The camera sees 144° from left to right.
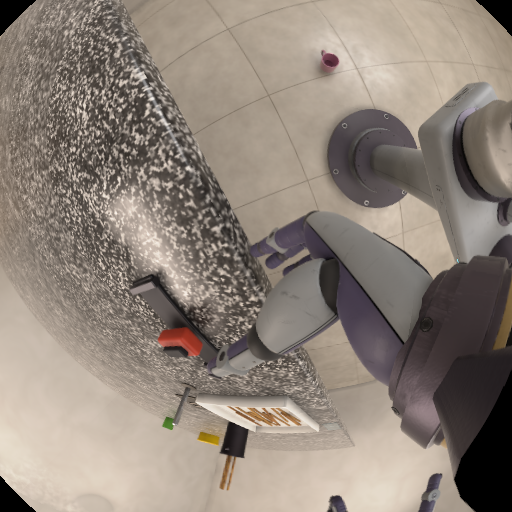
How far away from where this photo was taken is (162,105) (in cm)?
14.4

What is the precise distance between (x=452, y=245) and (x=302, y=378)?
43.1cm

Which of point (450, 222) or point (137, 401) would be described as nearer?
point (450, 222)

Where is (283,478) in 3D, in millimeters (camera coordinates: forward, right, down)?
(1393, 338, 2735)

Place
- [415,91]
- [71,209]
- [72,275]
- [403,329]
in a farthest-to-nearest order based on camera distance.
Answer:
[415,91] > [72,275] > [71,209] > [403,329]

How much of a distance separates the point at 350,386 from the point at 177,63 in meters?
3.675

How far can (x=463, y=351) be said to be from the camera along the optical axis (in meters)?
0.023

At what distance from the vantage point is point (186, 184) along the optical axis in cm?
17.8

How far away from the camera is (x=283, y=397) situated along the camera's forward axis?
0.397 metres

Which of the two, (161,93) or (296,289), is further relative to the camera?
(161,93)

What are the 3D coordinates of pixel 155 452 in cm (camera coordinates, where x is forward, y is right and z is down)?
(124.0, -107.1, 209.4)

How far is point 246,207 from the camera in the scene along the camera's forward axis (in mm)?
1144

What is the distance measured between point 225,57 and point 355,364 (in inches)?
112.22

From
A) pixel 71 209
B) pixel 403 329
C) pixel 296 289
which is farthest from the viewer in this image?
pixel 71 209

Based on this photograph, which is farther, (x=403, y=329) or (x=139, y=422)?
(x=139, y=422)

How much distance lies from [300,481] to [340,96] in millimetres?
3529

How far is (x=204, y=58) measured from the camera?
0.694 m

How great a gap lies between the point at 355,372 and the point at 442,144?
256.6 cm

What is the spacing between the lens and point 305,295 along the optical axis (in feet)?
0.263

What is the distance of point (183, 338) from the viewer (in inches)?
9.90

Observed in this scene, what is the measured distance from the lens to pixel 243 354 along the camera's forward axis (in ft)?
0.355

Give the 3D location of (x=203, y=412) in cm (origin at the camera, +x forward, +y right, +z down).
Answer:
(67.8, -22.8, 67.8)

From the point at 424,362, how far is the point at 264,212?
1145mm
